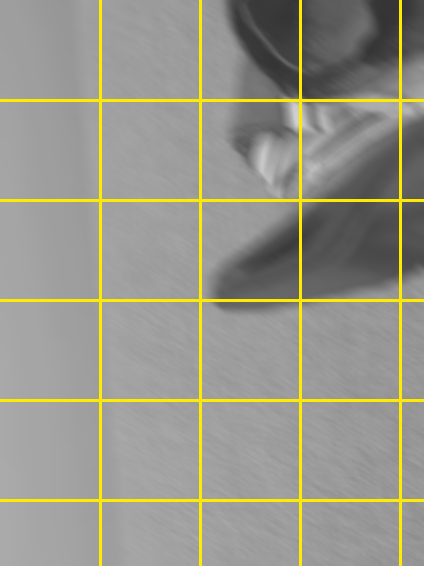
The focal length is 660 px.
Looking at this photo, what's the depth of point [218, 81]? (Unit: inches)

I'd say 13.4 in.

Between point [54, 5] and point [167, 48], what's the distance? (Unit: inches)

It comes to 15.8 in.

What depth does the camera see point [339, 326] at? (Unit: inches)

About 10.7 in from the camera.

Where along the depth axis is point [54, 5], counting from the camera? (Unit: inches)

28.7 in from the camera.

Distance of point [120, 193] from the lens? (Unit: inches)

17.4 in.

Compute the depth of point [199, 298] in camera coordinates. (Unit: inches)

The camera is 13.9 in from point [199, 298].

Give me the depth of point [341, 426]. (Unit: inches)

I'd say 10.6 in.

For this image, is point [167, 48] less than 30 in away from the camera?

Yes.

